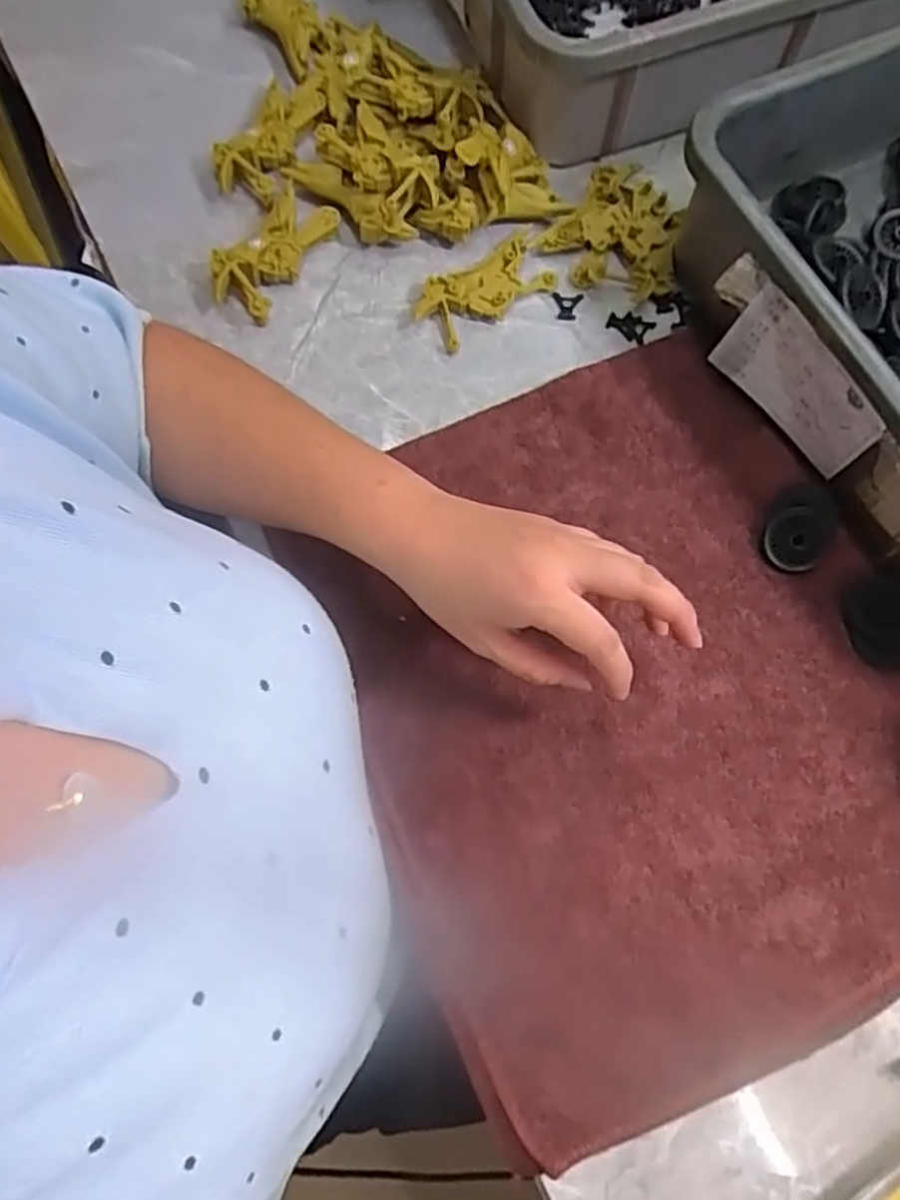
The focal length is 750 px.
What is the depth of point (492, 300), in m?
0.502
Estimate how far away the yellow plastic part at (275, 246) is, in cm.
51.9
